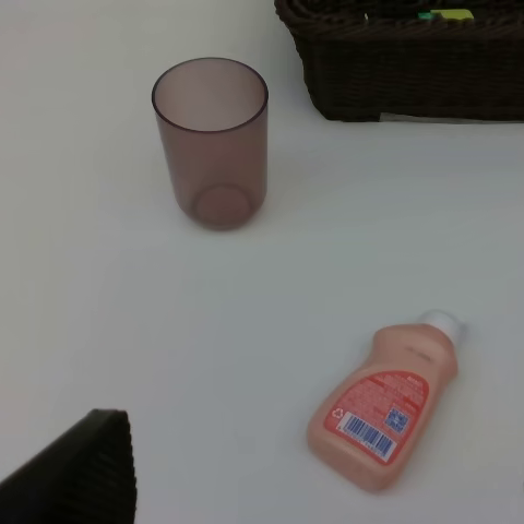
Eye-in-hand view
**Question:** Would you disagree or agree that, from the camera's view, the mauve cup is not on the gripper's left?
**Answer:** disagree

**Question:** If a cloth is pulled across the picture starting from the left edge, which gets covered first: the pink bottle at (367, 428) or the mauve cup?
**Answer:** the mauve cup

